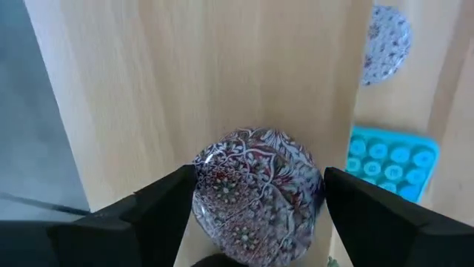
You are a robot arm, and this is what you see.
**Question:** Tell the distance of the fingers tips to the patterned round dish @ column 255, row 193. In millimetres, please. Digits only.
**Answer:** 13

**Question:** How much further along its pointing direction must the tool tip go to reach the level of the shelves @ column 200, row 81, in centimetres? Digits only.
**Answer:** 4

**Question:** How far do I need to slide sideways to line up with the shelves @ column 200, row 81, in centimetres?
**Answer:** left: 3

